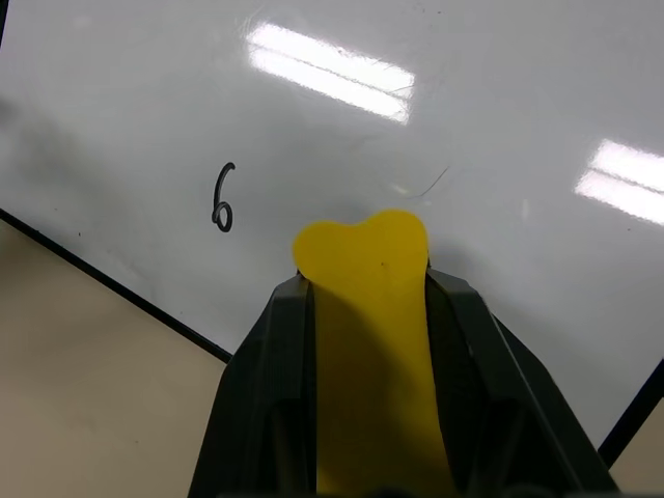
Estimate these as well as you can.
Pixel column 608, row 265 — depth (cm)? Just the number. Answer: 11.6
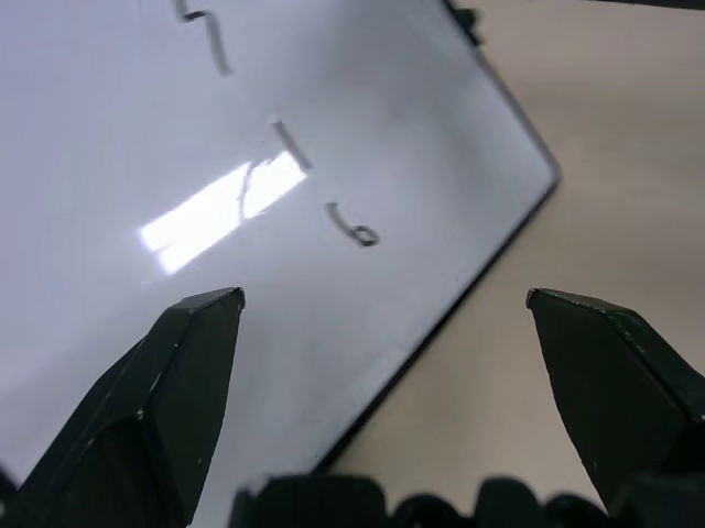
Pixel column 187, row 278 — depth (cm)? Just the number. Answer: 14.5
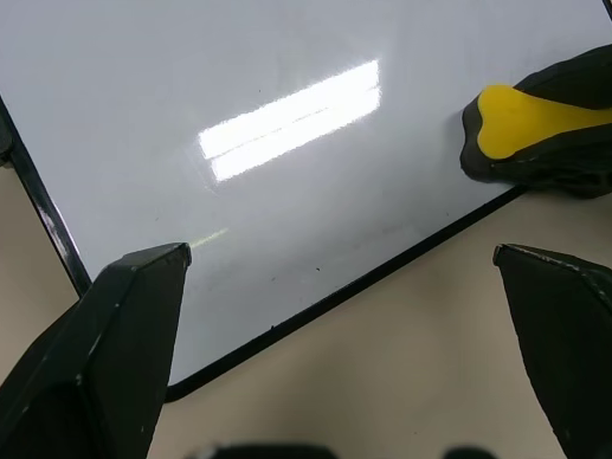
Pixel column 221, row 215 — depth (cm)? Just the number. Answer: 15.8
